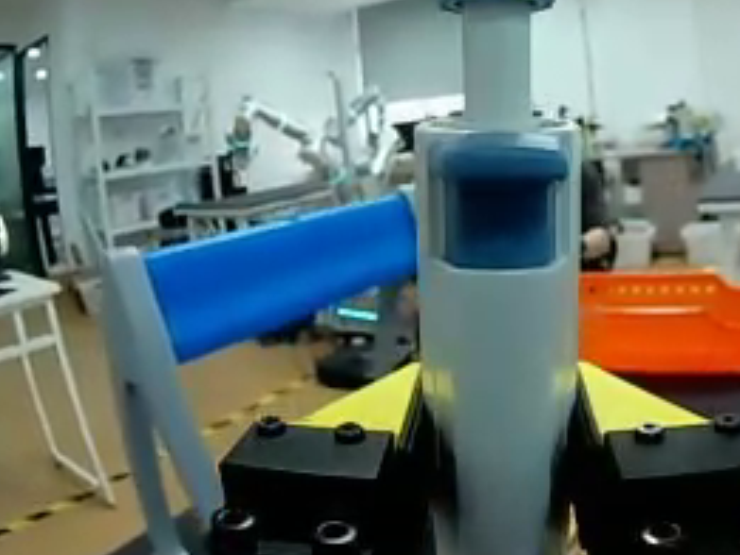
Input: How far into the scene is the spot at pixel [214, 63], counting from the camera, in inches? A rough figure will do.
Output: I'd estimate 204 in.
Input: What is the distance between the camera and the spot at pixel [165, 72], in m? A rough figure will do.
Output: Depth: 4.83 m.
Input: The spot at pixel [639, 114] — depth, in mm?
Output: 4764 mm from the camera.
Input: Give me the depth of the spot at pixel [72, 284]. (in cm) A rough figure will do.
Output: Roughly 448 cm.
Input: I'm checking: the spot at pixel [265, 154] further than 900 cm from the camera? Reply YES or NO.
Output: NO
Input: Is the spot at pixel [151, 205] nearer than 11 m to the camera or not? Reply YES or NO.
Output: YES
